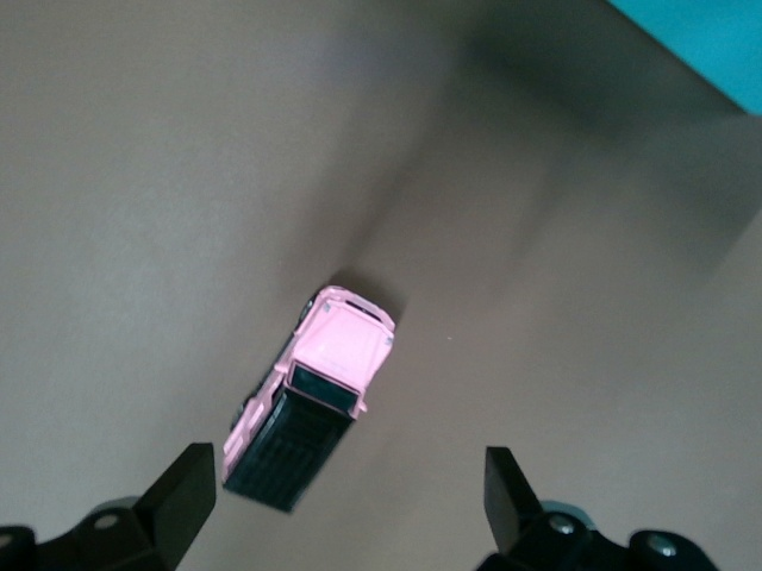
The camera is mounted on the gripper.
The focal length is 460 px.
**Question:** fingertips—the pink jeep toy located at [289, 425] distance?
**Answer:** Estimated at 4.4 centimetres.

